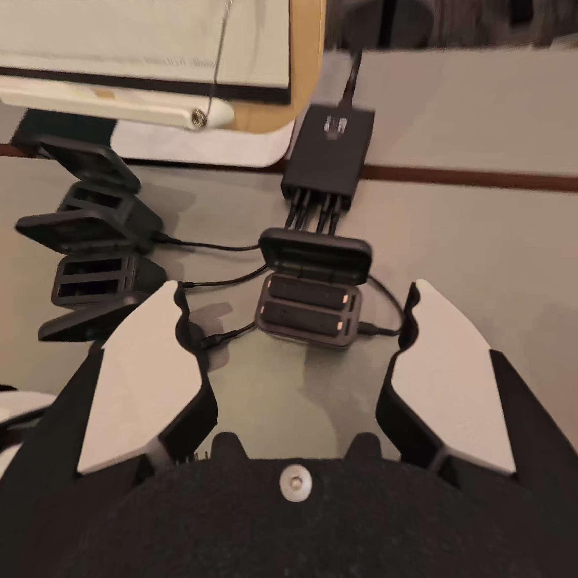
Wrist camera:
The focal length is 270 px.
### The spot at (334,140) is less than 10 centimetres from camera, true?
no

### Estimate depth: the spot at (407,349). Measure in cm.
8 centimetres

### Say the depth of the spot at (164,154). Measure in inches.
13 inches

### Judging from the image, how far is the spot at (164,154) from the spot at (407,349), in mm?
351 millimetres

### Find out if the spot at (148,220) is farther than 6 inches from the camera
yes

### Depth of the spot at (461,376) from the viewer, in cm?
7 centimetres

